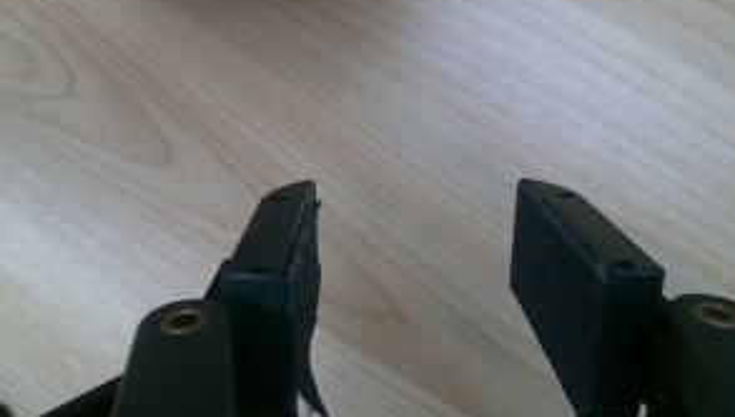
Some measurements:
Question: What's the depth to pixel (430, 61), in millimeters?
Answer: It's about 161 mm away.

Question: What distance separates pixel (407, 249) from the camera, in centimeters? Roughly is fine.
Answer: The camera is 15 cm from pixel (407, 249).

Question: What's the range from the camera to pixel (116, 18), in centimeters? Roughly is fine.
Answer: The depth is 16 cm.

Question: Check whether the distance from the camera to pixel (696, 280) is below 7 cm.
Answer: no

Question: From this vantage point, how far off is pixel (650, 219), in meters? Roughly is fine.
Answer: Close to 0.15 m.

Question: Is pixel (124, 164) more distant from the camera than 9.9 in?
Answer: no

